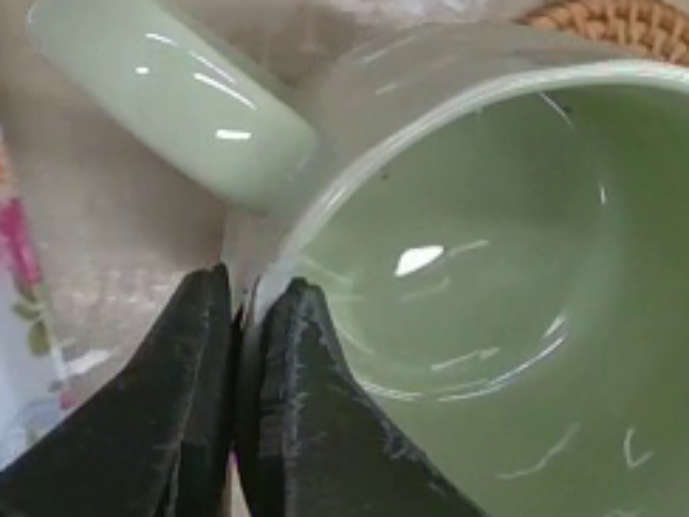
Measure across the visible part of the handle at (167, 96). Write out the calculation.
Physical size ≈ 1.5 cm
Opposite edges: (136, 138), (211, 38)
Apparent size = √((211 - 136)² + (138 - 38)²) = 125 px
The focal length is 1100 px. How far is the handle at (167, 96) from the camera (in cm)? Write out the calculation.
Depth = focal length · physical size / apparent size = 1100 · 1.5 / 125 = 13.2 cm
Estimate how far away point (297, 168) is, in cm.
13.5
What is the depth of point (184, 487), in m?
0.082
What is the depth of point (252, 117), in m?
0.133
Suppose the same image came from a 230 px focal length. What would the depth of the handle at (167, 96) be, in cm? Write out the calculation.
Depth = focal length · physical size / apparent size = 230 · 1.5 / 125 = 2.8 cm
